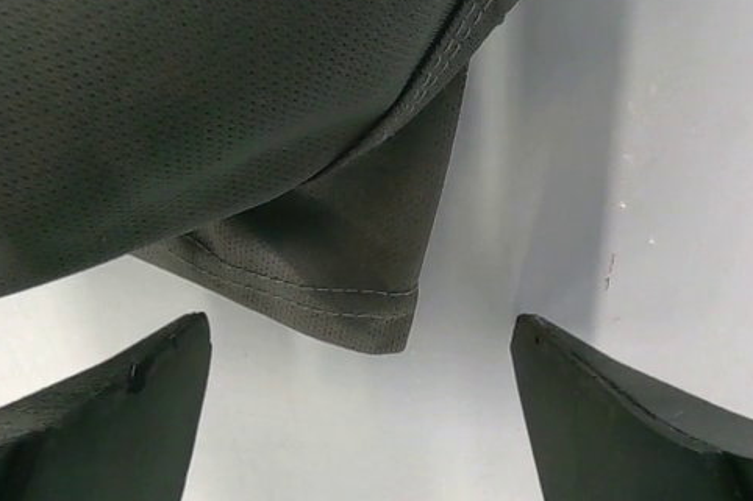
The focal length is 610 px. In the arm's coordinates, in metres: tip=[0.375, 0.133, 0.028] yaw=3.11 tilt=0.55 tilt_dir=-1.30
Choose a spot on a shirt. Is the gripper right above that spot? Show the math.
Shirt: at (342, 275)
Where the gripper would land: (360, 324)
Error right in the image ≈ -0.003 m
Error up in the image ≈ 0.013 m
Image right, in the arm's axes = (cos(yaw), sin(yaw)) = (cos(3.11), sin(3.11)) = (-1.000, 0.032)
Image up, in the arm's axes = (-sin(yaw), cos(yaw)) = (-0.032, -1.000)
Move = error right * image right + error up * image up = -0.003 * (-1.000, 0.032) + 0.013 * (-0.032, -1.000) = (0.003, -0.013) m
Goal = tip + move = (0.375, 0.133) + (0.003, -0.013) = (0.378, 0.120) m
Length of the move = sqrt(0.003^2 + (-0.013)^2) = 0.013 m
Lined up (within 0.02 m)? 0.013 < 0.02, so yes
